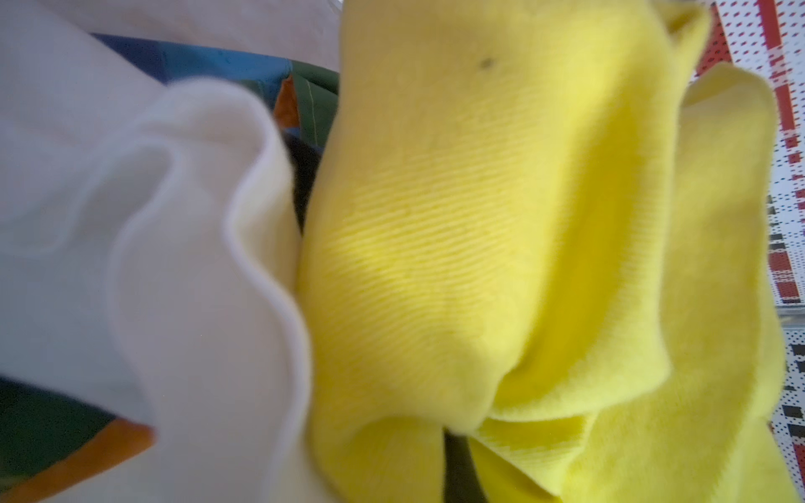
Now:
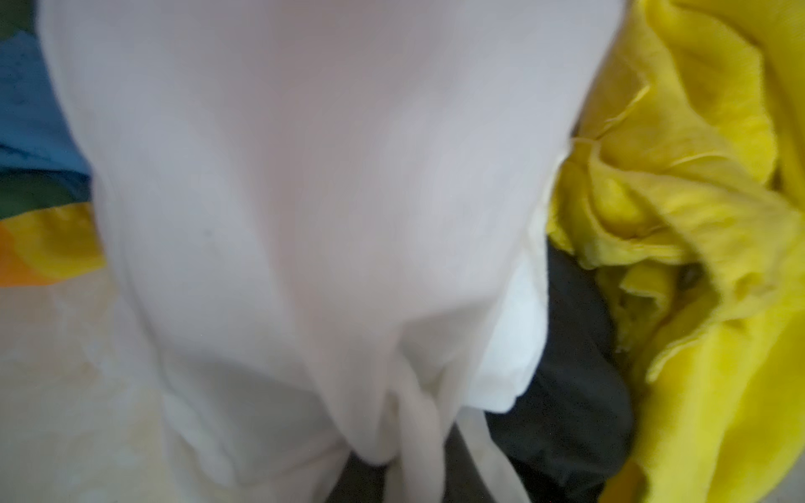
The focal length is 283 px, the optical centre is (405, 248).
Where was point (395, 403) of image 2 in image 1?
moved
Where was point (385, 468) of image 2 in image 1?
on the gripper
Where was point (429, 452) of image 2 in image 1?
moved
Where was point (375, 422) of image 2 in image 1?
moved
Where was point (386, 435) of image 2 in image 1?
moved
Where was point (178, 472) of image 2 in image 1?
out of view
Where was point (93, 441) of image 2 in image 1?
out of view
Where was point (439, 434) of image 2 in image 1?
moved
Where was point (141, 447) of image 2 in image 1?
out of view
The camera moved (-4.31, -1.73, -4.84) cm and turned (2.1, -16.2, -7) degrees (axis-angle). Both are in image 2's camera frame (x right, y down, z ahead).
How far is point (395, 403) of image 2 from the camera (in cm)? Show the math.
In image 1: it moved, so can't triangulate
Depth by eye ≈ 7.2 cm
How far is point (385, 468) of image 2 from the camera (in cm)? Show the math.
In image 1: it moves with the camera, so can't triangulate
Depth by eye ≈ 5.6 cm
